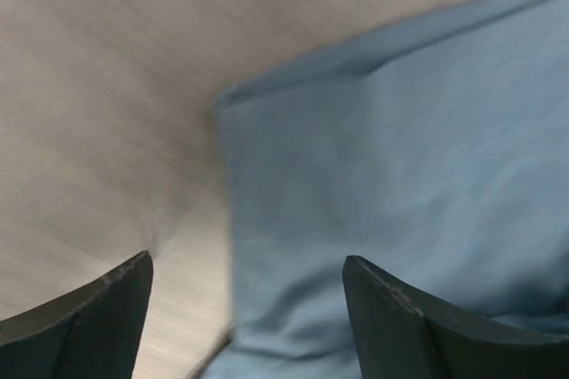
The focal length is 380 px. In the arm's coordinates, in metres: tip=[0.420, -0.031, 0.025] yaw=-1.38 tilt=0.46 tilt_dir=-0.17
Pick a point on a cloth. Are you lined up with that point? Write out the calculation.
Cloth: at (406, 147)
Going straight down, the gripper lands at: (246, 249)
Offset right in the image ~ 0.063 m
Offset up in the image ~ 0.042 m
Image right, in the arm's axes = (cos(yaw), sin(yaw)) = (cos(-1.38), sin(-1.38)) = (0.190, -0.982)
Image up, in the arm's axes = (-sin(yaw), cos(yaw)) = (0.982, 0.190)
Move = offset right * image right + offset up * image up = 0.063 * (0.190, -0.982) + 0.042 * (0.982, 0.190) = (0.053, -0.054) m
Target = tip + move = (0.420, -0.031) + (0.053, -0.054) = (0.473, -0.085) m
Length of the move = sqrt(0.053**2 + (-0.054)**2) = 0.076 m
Lined up (within 0.02 m)? 0.076 >= 0.02, so no
